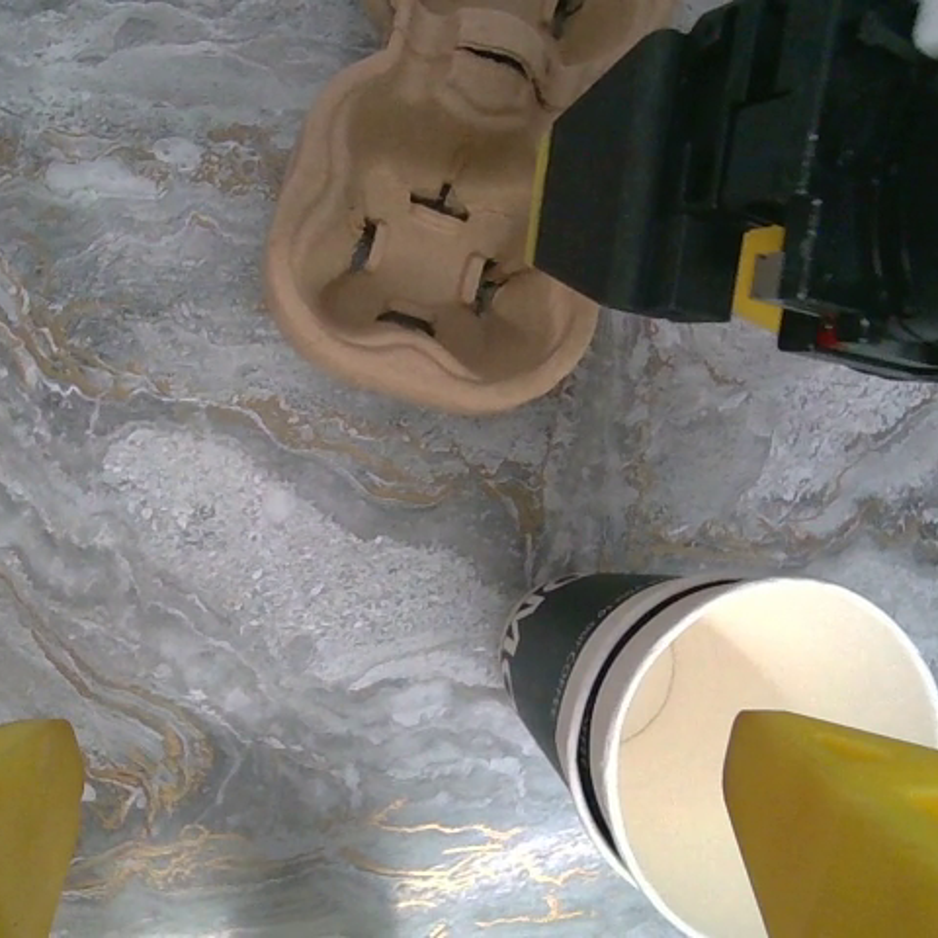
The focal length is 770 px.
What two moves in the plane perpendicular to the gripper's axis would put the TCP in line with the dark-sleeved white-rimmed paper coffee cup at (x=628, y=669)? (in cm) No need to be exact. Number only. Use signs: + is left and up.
-5, -5

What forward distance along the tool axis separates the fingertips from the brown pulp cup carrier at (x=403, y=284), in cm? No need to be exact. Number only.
21

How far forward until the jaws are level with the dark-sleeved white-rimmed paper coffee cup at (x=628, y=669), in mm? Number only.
71

